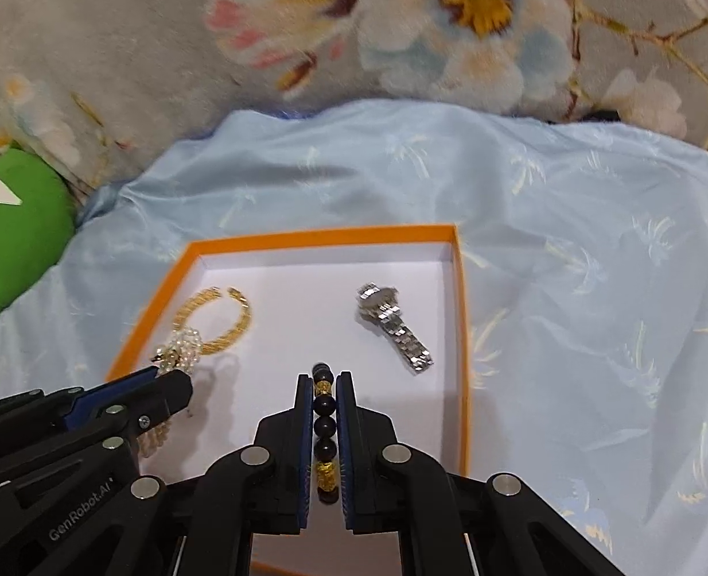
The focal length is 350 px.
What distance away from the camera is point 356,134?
0.29 meters

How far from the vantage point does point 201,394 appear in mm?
199

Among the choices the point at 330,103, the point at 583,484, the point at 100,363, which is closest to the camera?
the point at 583,484

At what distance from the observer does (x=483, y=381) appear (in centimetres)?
17.5

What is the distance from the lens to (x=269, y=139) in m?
0.30

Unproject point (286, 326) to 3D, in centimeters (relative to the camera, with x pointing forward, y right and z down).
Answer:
(22.8, -4.4, 2.5)

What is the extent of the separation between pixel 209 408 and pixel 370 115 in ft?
0.90

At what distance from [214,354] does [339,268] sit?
107 mm

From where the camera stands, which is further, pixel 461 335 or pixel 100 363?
pixel 100 363

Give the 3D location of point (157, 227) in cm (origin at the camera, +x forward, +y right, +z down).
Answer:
(34.3, -21.4, -6.9)

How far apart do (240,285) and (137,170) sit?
12.21 inches

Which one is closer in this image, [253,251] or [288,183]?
[253,251]

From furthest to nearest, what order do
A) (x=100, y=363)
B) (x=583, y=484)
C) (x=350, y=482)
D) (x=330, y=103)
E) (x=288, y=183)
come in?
(x=330, y=103), (x=288, y=183), (x=100, y=363), (x=583, y=484), (x=350, y=482)

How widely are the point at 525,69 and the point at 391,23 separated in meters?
0.14

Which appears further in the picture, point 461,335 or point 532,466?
point 461,335

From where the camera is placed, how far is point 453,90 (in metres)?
0.31

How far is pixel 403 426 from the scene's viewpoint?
16.7cm

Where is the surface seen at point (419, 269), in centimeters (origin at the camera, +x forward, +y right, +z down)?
(24.0, 4.5, -1.3)

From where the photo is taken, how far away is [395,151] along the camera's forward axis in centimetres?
28.2

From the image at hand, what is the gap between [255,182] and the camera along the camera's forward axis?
0.32m

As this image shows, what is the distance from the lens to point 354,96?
0.34m

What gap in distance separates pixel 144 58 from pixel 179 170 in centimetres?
14.9

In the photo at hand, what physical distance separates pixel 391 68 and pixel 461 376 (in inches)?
11.78
